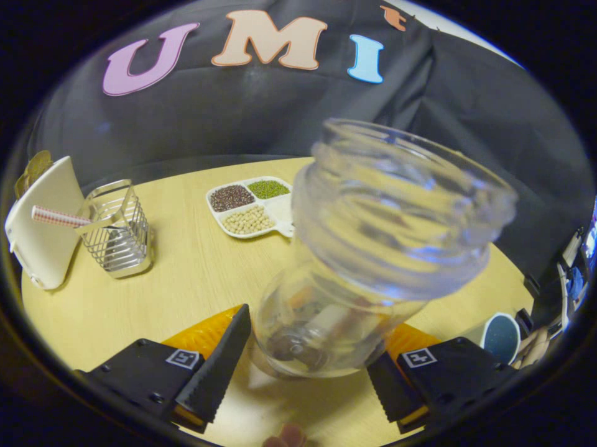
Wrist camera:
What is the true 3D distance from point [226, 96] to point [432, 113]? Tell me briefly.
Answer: About 37.1 inches.
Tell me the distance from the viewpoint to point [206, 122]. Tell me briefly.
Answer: Depth: 18.1 inches.
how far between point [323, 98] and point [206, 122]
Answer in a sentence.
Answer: I'd say 15.1 inches.
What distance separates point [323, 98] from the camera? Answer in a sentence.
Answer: Its depth is about 22.0 inches.
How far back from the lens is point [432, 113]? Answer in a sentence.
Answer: Its depth is about 28.1 inches.
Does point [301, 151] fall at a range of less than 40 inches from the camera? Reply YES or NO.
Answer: YES
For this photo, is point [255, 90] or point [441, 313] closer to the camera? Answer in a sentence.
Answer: Pretty sure it's point [441, 313].
